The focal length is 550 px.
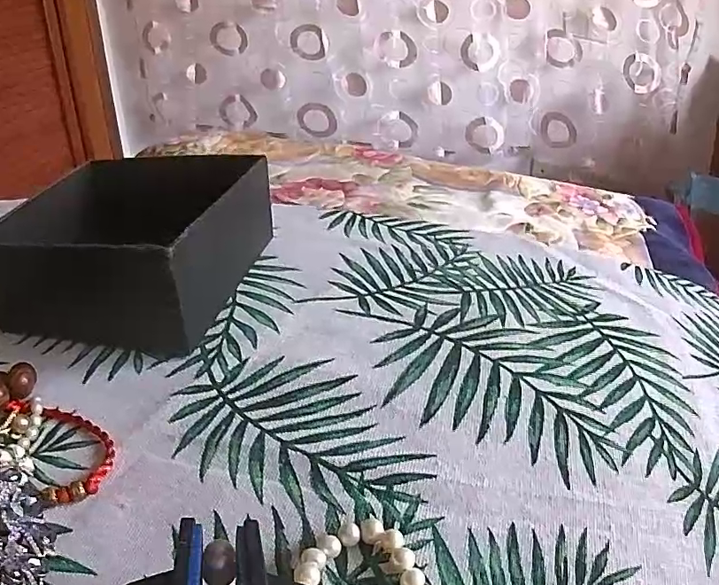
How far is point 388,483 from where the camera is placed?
0.182m

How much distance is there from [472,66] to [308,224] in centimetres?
179.7

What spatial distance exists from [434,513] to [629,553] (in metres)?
0.075

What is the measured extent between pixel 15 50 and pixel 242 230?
1166 mm

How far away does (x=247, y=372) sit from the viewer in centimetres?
23.2

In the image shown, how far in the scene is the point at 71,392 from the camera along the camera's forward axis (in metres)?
0.215

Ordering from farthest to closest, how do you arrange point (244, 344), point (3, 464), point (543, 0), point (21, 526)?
point (543, 0) → point (244, 344) → point (3, 464) → point (21, 526)

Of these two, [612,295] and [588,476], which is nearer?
[588,476]

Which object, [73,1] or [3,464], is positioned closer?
[3,464]

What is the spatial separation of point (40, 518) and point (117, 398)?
7.1 cm

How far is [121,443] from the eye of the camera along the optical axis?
0.627 ft

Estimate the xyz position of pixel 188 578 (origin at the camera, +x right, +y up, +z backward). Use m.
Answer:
(-0.029, -0.051, -0.084)

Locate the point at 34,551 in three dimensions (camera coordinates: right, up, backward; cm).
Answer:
(-10.1, -8.0, -13.5)

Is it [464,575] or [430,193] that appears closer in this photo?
[464,575]

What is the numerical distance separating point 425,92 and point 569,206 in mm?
953

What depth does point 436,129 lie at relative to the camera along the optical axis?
2.052m

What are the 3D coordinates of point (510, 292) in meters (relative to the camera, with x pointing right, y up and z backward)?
(0.085, 0.002, -0.300)

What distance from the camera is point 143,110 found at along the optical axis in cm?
220.1

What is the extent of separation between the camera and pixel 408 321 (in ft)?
0.885

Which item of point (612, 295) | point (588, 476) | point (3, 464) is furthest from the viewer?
point (612, 295)

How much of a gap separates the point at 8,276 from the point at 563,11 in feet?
6.673

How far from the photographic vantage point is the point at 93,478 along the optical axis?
0.170 metres

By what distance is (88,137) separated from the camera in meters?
1.342
